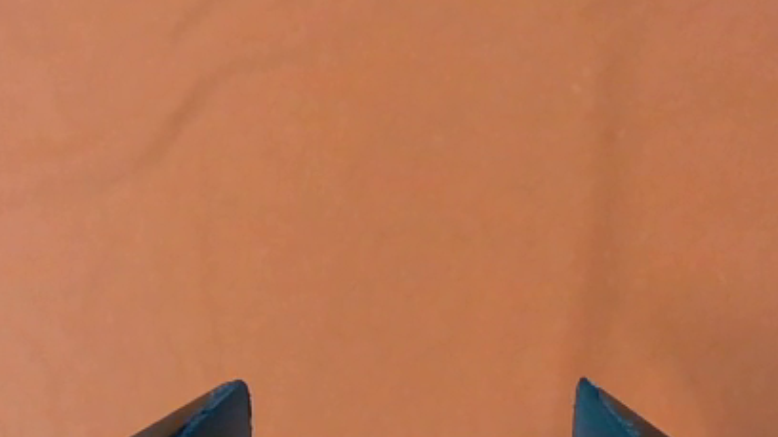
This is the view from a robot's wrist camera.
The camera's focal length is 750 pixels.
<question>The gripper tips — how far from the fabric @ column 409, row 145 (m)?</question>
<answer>0.135</answer>
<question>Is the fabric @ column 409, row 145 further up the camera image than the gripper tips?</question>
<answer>yes</answer>
